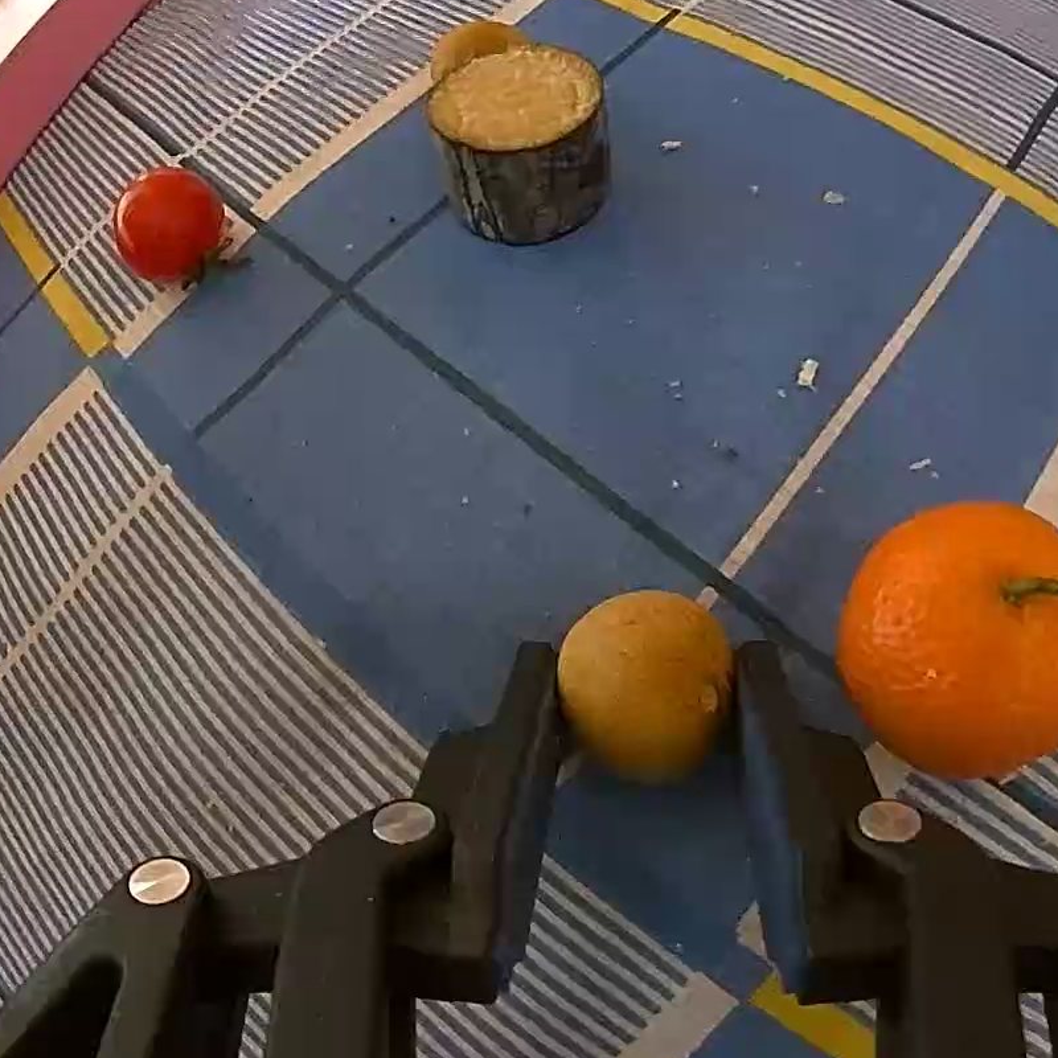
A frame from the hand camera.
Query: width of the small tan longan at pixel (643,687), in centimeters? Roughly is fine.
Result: 2 cm
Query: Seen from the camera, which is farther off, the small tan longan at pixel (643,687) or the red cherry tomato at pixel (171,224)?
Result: the red cherry tomato
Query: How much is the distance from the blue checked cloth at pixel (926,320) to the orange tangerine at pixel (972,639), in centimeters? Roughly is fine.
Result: 7 cm
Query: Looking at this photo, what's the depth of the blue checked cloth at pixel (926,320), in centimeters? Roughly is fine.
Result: 14 cm
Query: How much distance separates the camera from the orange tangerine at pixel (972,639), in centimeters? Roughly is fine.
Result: 9 cm
